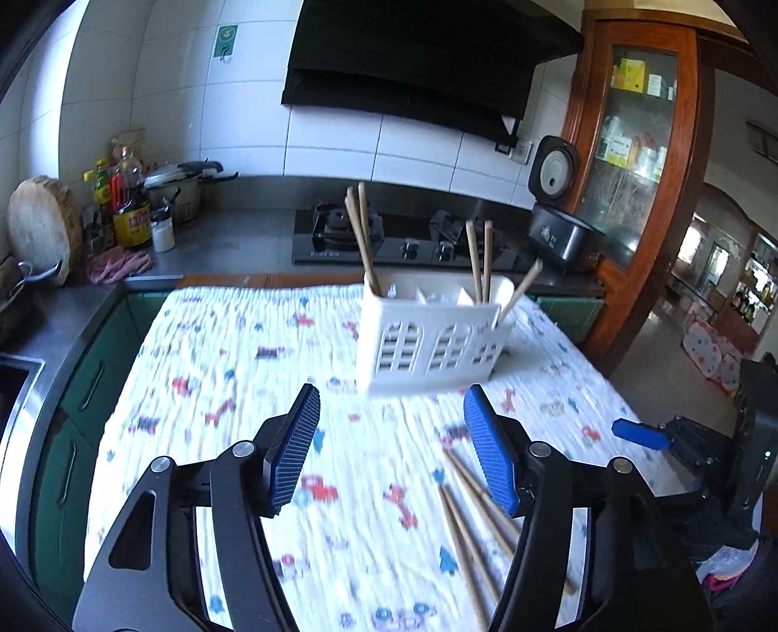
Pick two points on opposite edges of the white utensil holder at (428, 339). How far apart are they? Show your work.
Real size ≈ 15.2 cm
Edges: (435, 272), (435, 391)
Apparent size = 391 − 272 = 119 px
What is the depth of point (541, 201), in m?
1.074
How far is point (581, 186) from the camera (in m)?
1.062
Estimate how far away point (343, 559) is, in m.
0.195
